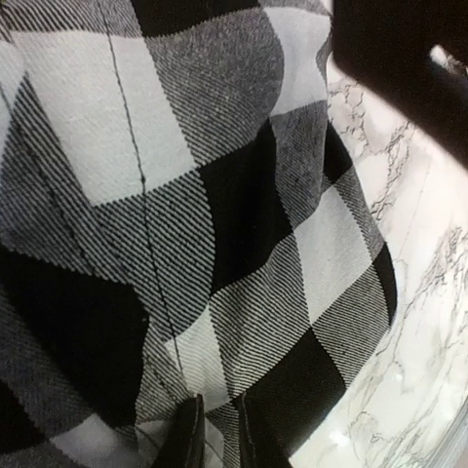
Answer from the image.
Would you say the checked cloth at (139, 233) is less than 3 inches from the gripper's fingertips? Write 1 for yes and 0 for no.

1

